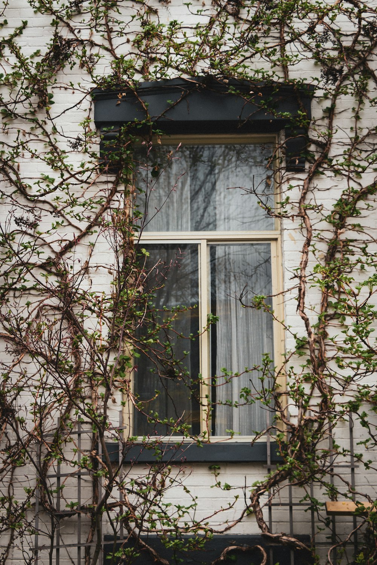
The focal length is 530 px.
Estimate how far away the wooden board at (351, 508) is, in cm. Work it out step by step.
Endpoints: (325, 508), (371, 508)
True size ~ 29.1 cm
Apparent size = 371 - 325 = 46 px
Distance = focal length * true size / apparent size = 530 * 29.1 / 46 = 335.3 cm
